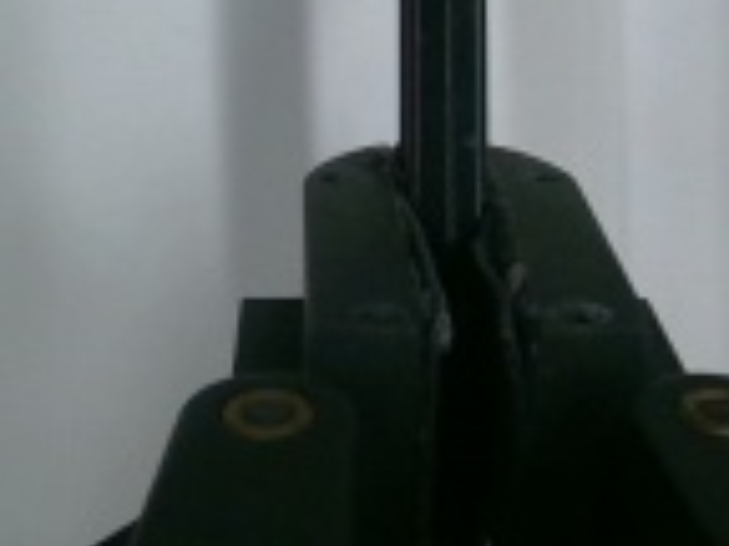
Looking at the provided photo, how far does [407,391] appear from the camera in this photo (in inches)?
3.18

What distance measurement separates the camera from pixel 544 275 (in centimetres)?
8.6

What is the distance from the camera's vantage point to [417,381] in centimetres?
8.1

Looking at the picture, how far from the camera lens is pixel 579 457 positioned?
0.080 metres

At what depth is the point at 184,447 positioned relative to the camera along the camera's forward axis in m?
0.071

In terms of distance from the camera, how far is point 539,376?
79 millimetres

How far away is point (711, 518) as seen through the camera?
65 mm

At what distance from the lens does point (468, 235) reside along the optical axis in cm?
9.7
